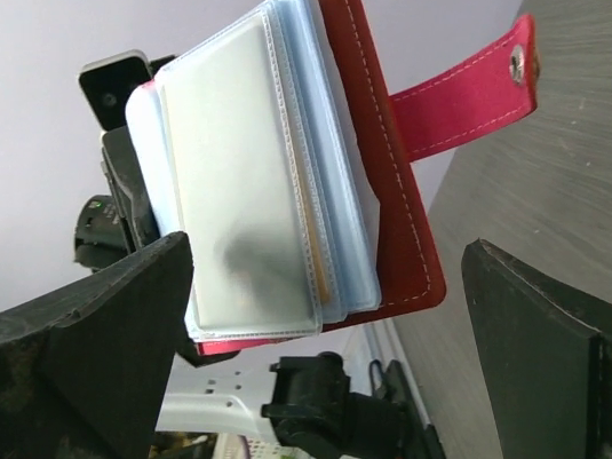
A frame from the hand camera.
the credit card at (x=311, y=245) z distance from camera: 0.137m
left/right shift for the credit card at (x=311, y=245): left by 0.004m
